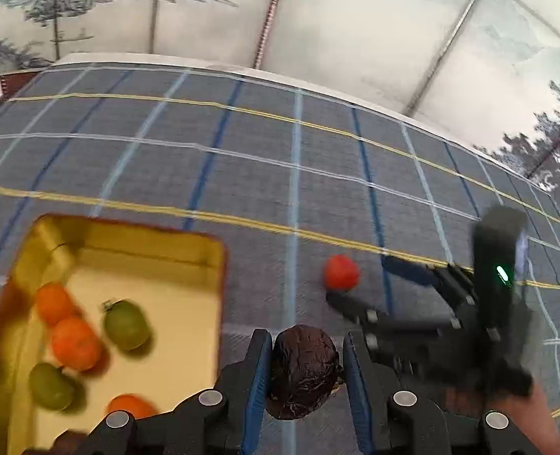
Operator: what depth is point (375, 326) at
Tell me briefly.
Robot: Depth: 20.4 cm.
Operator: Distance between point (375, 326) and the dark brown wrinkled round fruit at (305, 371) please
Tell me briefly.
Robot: 12.5 cm or so.
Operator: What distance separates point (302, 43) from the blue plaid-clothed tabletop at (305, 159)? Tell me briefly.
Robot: Looks like 58.2 cm.
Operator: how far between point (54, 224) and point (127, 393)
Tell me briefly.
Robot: roughly 15.3 cm
